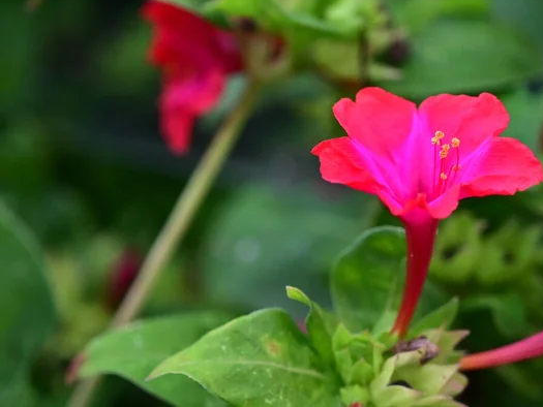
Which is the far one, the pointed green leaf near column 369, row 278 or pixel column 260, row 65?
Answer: Pixel column 260, row 65, by depth.
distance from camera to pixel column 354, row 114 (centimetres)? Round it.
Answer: Looks like 15 centimetres.
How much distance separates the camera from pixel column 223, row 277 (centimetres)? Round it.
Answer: Its depth is about 26 centimetres.
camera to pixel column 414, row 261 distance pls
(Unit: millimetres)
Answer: Depth: 157 millimetres.
